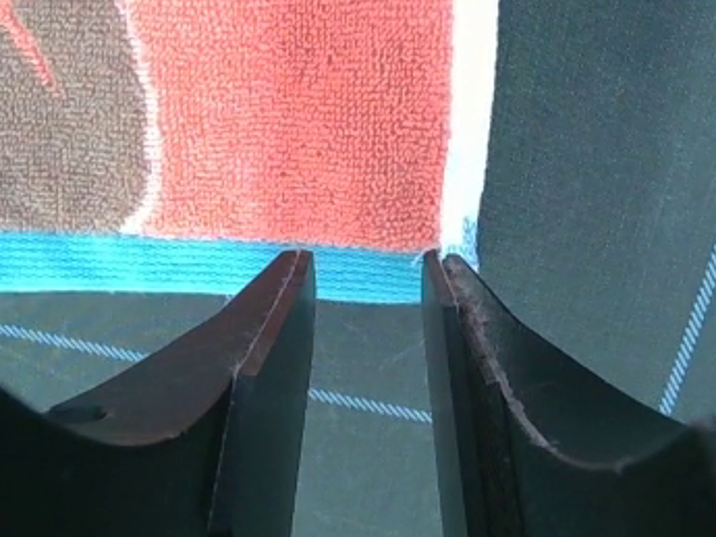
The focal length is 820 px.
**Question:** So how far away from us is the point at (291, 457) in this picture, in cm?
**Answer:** 12.5 cm.

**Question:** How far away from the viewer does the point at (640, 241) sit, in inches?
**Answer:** 6.9 in.

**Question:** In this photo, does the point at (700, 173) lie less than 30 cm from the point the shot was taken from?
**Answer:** Yes.

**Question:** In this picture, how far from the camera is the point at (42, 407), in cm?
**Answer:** 20.9 cm.

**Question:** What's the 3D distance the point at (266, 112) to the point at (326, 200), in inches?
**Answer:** 0.9 in.

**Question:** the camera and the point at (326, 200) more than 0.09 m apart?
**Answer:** Yes.

